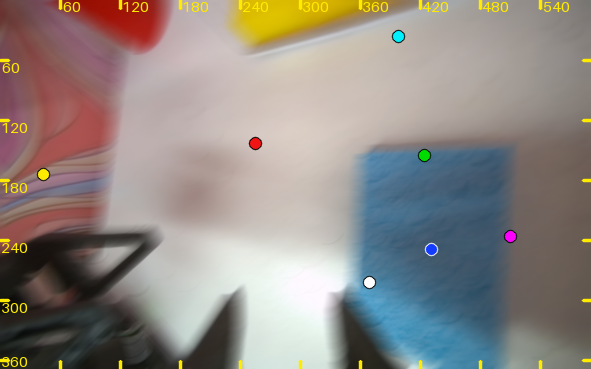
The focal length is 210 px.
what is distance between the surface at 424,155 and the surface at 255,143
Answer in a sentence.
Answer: That's roughly 15.5 centimetres.
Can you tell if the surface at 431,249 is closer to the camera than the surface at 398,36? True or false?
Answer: True.
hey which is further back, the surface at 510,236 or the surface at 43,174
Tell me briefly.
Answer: The surface at 43,174, I'd say.
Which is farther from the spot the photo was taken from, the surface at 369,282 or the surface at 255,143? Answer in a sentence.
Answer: The surface at 255,143 is deeper.
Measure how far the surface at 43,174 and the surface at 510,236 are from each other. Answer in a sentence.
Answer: It's about 70.0 centimetres.
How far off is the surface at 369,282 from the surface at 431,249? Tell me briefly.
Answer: Around 4.5 centimetres.
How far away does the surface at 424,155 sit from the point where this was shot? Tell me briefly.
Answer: Approximately 13.2 centimetres.
